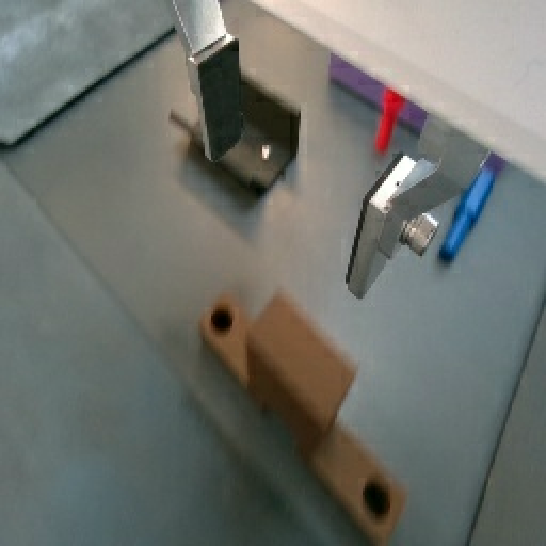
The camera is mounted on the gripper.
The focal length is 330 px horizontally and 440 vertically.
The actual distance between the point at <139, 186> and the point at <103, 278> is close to 9.2 cm.
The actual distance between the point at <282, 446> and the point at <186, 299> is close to 13.3 cm.
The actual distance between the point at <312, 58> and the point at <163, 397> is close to 40.1 cm.
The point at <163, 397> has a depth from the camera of 25.5 cm.
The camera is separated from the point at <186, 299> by 31.5 cm.
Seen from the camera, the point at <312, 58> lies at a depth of 47.5 cm.
